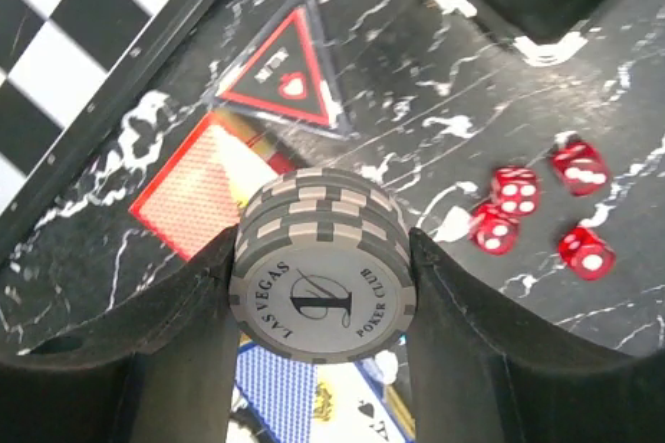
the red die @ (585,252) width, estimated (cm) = 2
